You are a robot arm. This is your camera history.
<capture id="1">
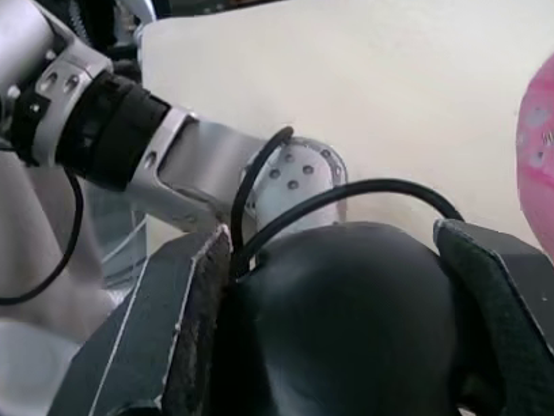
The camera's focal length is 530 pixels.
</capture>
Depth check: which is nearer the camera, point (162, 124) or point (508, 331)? Point (508, 331).
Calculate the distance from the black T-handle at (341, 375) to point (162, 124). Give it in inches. 9.2 in.
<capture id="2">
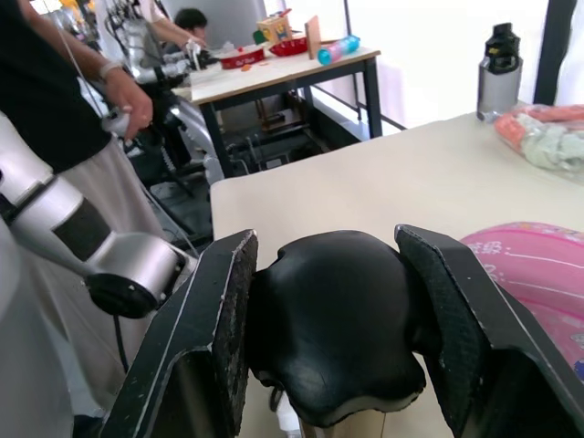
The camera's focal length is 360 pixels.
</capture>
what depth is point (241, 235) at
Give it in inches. 3.5 in.
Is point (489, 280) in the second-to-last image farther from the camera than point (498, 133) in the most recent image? No.
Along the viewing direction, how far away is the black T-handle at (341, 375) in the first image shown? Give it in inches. 2.8 in.
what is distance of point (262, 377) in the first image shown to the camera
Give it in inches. 2.9 in.
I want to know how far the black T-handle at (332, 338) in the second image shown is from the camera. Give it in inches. 2.7 in.
